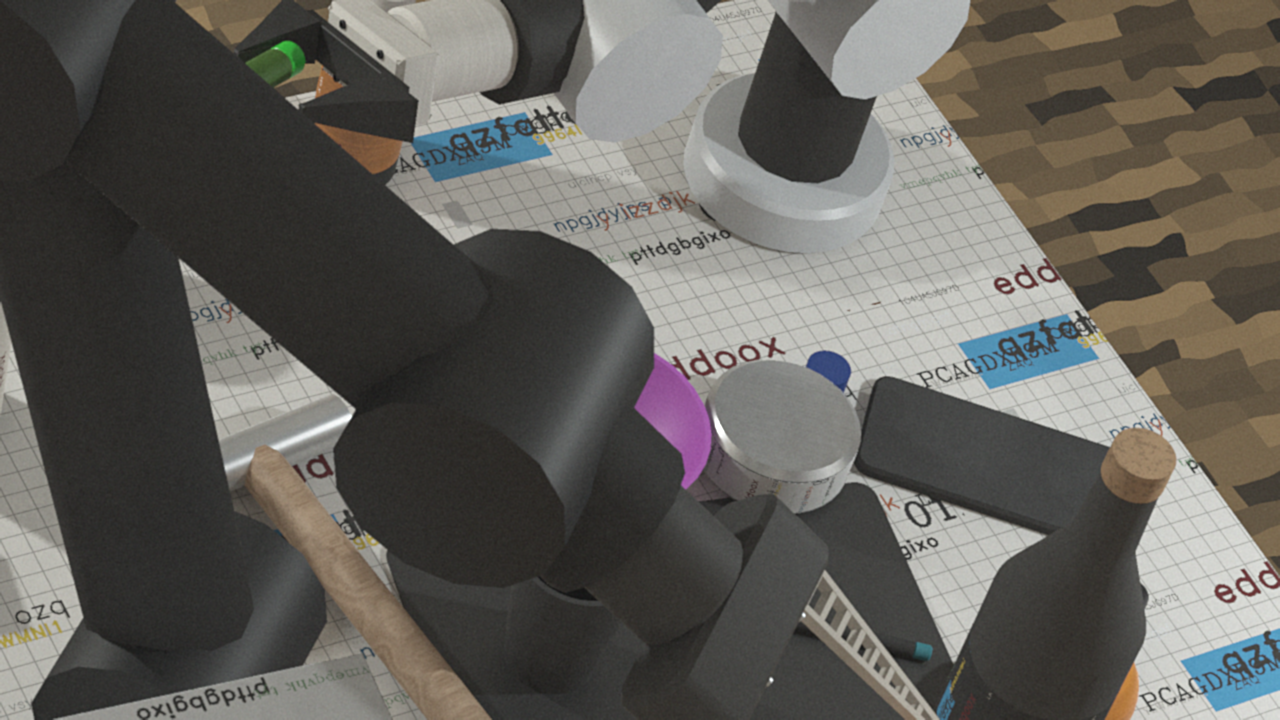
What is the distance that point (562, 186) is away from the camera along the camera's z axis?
87.81 inches

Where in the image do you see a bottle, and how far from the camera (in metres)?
(1066,604), 1.811 metres

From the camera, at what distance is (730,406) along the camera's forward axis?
2.096 metres

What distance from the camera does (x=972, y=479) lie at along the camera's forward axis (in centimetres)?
213.9

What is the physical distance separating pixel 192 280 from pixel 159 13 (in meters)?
0.629

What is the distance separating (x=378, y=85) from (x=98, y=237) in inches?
15.93

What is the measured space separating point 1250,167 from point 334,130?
1532mm

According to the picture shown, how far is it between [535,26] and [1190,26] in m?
1.727

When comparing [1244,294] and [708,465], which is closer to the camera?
[708,465]

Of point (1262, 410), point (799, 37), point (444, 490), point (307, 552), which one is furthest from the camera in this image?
point (1262, 410)

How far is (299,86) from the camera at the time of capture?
332.4 centimetres

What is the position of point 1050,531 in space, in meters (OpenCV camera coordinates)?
(0.221, 0.092, 2.131)

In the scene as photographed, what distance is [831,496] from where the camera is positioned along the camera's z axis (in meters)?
2.105

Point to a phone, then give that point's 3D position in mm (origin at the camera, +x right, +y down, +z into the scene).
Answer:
(975, 456), at (182, 52, 2151)

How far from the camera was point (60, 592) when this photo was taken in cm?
196.6

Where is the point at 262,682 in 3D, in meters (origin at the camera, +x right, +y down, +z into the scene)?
(-0.149, 0.128, 1.567)

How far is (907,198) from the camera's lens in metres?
2.285

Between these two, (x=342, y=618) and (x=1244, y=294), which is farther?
(x=1244, y=294)

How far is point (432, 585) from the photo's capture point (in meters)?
2.017
